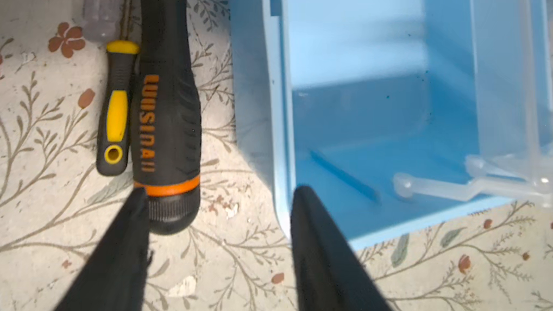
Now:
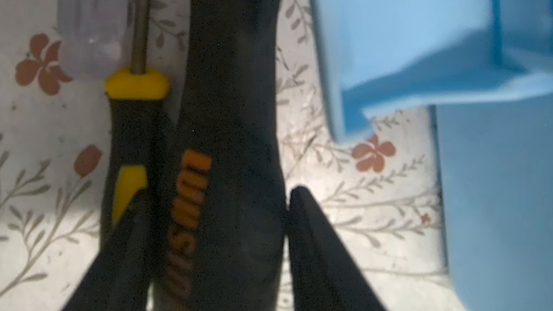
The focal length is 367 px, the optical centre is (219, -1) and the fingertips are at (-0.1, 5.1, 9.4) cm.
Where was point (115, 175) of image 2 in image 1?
[109, 97]
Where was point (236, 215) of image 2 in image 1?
[173, 99]
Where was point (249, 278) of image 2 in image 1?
[181, 130]
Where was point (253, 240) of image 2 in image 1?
[182, 111]
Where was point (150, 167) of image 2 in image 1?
[128, 92]
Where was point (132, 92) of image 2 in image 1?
[121, 49]
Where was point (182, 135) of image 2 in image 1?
[143, 70]
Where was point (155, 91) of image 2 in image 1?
[132, 49]
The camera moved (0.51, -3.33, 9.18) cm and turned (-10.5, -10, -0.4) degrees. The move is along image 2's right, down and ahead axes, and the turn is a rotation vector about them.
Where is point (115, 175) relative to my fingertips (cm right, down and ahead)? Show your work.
Match in image 1: (109, 97)
Lens distortion: small
Corrected for the turn = (109, 97) rotated by (10.5, 10, 0.4) degrees = (178, 25)
Parallax in y = 25 − 175 = -150 px
Pixels from centre = 25 − (-1) = 26 px
Depth = (focal length × move down − pixels from centre × move ahead) / parallax = (367 × (-3.33) − 26 × 9.18) / (-150) = (-1222.11 − 238.68) / (-150) = -1460.79 / (-150) = 9.7 cm
Right of the camera ≈ -2.8 cm
Down from the camera ≈ 4.4 cm
Offset = (right, down, depth) − fingertips = (-2.8, 4.4, 9.7) − (-0.1, 5.1, 9.4) = (-2.7, -0.7, 0.3) cm
Between the fingers? maybe
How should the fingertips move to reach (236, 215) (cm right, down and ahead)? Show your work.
Match in image 1: (173, 99)
Lens distortion: small
Corrected for the turn = (173, 99) rotated by (10.5, 10, 0.4) degrees = (237, 29)
Parallax in y = 29 − 215 = -186 px
Pixels from centre = 29 − (-1) = 30 px
Depth = (focal length × move down − pixels from centre × move ahead) / parallax = (367 × (-3.33) − 30 × 9.18) / (-186) = (-1222.11 − 275.4) / (-186) = -1497.51 / (-186) = 8.1 cm
Right of the camera ≈ 0.4 cm
Down from the camera ≈ 4.5 cm
Offset = (right, down, depth) − fingertips = (0.4, 4.5, 8.1) − (-0.1, 5.1, 9.4) = (0.5, -0.6, -1.3) cm
Between the fingers? maybe
